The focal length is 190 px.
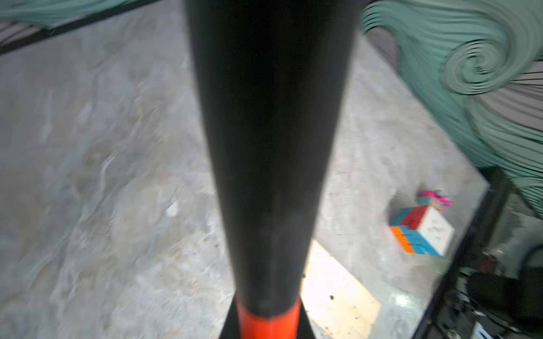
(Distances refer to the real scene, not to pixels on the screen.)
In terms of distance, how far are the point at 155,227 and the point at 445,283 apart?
51.6 centimetres

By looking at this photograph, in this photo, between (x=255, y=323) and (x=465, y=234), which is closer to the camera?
(x=255, y=323)

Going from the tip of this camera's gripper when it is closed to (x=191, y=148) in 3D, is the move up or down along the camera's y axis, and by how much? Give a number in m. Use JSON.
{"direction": "up", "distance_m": 0.087}

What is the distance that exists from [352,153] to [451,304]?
0.305 metres

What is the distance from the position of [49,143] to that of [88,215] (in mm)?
109

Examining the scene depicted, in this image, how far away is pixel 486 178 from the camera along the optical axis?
1.541ft

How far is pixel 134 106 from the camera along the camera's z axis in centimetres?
29.5

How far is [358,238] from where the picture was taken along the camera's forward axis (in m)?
0.336

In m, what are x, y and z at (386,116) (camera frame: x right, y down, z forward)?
(0.265, -0.118, 0.425)

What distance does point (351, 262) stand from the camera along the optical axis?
322 mm

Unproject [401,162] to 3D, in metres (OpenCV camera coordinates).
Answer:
(0.285, -0.020, 0.405)

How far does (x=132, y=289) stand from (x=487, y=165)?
79.8 centimetres

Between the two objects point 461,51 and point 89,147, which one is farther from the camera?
point 461,51

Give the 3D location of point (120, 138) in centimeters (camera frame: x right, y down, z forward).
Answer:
(-21.7, -4.7, 27.9)

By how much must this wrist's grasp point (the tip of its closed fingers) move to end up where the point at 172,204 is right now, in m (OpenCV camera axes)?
(-0.138, -0.008, 0.180)

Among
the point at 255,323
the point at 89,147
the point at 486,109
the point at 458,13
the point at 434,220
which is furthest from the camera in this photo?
the point at 486,109

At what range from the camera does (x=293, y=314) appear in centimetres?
6.2

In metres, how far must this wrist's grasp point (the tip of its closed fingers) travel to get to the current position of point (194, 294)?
0.214

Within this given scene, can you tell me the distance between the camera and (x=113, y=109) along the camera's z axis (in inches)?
11.28

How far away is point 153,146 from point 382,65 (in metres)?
0.523

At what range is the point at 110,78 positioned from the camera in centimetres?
29.6

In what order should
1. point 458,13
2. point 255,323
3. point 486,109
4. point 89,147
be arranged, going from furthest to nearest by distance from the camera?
point 486,109
point 458,13
point 89,147
point 255,323

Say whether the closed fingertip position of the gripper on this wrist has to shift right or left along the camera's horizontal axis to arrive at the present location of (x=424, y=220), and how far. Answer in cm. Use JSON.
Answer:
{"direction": "right", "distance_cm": 25.7}

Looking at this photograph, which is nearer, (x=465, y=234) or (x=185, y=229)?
(x=185, y=229)

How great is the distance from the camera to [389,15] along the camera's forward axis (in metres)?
0.462

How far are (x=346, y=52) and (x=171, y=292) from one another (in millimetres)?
305

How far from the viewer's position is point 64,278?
228mm
